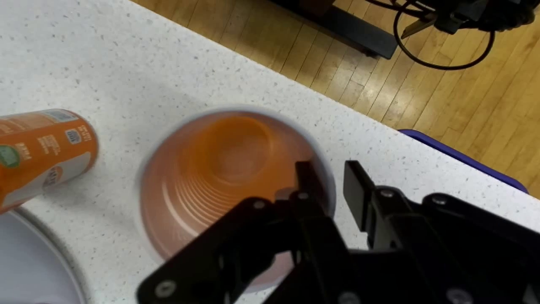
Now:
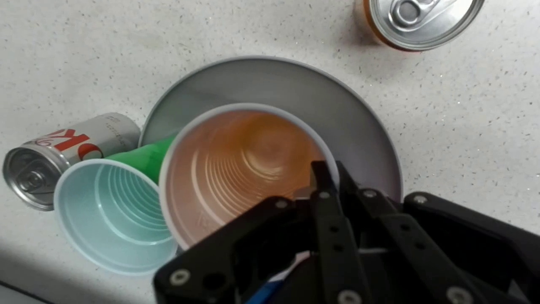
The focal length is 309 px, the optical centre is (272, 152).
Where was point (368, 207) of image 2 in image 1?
on the gripper
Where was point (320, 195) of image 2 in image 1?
on the gripper
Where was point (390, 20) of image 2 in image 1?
out of view
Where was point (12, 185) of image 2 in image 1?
out of view
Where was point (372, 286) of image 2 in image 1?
on the gripper
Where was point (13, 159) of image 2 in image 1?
out of view
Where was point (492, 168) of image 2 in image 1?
hidden
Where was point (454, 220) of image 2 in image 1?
on the gripper
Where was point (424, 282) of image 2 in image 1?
on the gripper
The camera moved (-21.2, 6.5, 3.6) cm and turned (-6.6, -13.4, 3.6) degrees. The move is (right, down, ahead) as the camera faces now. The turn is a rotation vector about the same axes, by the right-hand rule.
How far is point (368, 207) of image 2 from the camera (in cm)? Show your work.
Same point in image 1: it moves with the camera, so can't triangulate
Depth by eye ≈ 11.8 cm
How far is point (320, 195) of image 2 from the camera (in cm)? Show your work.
Same point in image 1: it moves with the camera, so can't triangulate
Depth by eye ≈ 12.8 cm
